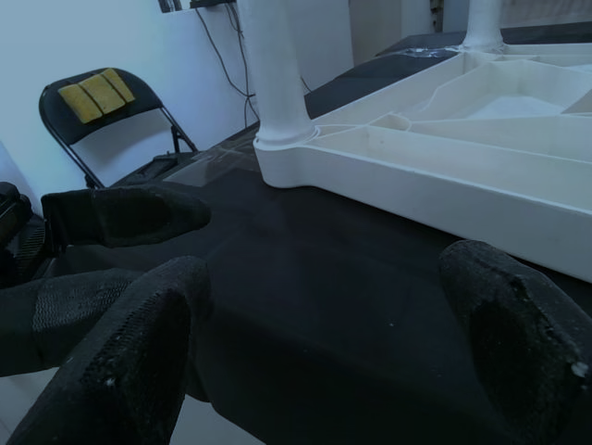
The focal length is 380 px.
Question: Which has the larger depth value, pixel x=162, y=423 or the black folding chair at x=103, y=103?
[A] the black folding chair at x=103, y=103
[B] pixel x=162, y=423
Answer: [A]

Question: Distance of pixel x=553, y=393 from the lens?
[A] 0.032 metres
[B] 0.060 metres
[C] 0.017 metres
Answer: [B]

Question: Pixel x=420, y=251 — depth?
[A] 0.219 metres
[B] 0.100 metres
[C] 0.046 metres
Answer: [A]

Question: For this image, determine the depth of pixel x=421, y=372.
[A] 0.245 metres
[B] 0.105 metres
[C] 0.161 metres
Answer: [C]

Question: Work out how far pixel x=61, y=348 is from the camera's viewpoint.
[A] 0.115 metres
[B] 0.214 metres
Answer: [A]

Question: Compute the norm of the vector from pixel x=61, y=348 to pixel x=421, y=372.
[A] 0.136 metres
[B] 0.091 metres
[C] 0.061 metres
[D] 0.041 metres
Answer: [A]

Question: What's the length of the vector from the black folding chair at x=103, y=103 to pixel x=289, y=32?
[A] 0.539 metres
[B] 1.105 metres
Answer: [B]

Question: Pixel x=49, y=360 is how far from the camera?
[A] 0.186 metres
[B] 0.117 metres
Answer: [B]

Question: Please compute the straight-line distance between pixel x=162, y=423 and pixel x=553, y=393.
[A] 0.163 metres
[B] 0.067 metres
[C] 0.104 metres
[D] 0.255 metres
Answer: [B]

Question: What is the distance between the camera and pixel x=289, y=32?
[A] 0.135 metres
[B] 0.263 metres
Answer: [B]

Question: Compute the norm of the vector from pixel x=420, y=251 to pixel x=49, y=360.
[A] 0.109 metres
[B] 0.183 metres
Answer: [B]

